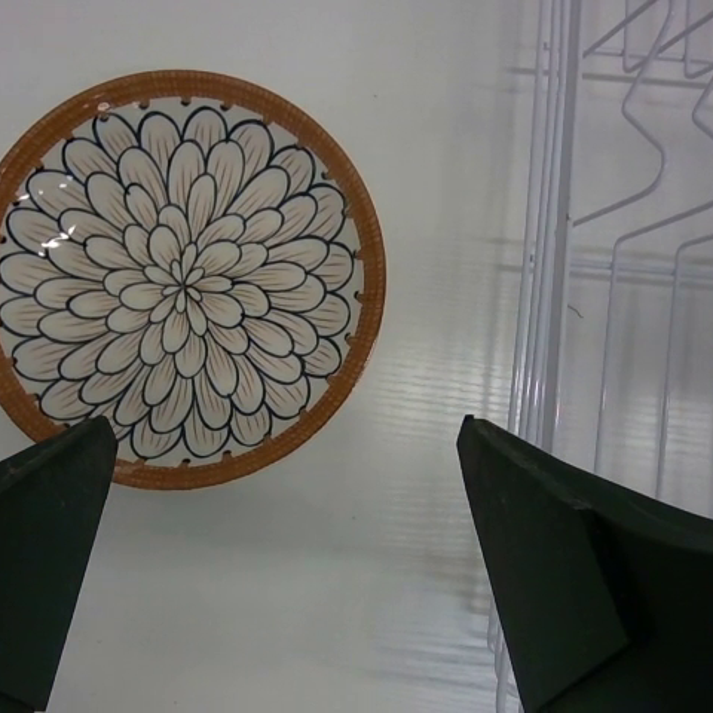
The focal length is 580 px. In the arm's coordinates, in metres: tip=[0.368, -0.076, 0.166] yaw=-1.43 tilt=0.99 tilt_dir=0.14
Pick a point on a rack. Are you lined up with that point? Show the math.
Rack: at (661, 297)
Going straight down, the gripper lands at: (297, 428)
Error right in the image ≈ 0.192 m
Error up in the image ≈ 0.066 m
Image right, in the arm's axes = (cos(yaw), sin(yaw)) = (cos(-1.43), sin(-1.43)) = (0.140, -0.990)
Image up, in the arm's axes = (-sin(yaw), cos(yaw)) = (0.990, 0.140)
Move = error right × image right + error up × image up = 0.192 × (0.140, -0.990) + 0.066 × (0.990, 0.140) = (0.092, -0.181) m
New position = tip + move = (0.368, -0.076) + (0.092, -0.181) = (0.460, -0.257) m
Distance to move = √(0.092² + (-0.181)²) = 0.203 m
Lined up (within 0.02 m)? 0.203 ≥ 0.02, so no
